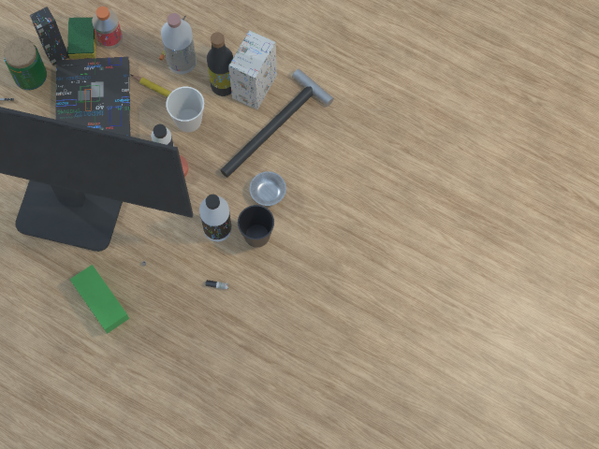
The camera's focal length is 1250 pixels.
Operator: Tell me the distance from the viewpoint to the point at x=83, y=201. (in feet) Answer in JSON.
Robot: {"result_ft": 9.2}
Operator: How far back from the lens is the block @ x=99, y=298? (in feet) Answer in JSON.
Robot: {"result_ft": 8.9}
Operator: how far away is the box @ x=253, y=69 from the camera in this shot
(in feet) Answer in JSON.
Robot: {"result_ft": 9.0}
